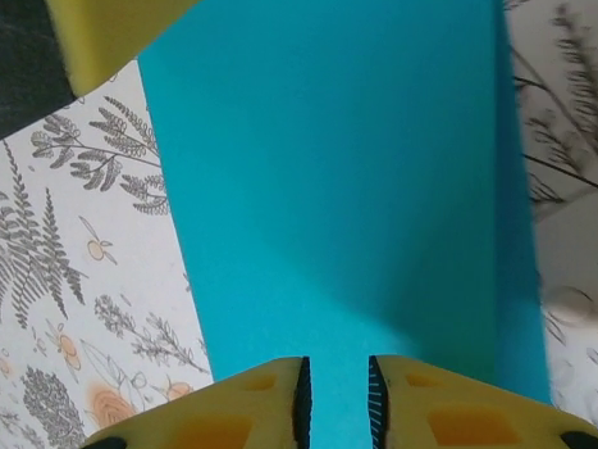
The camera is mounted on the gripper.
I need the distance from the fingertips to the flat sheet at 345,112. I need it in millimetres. 56
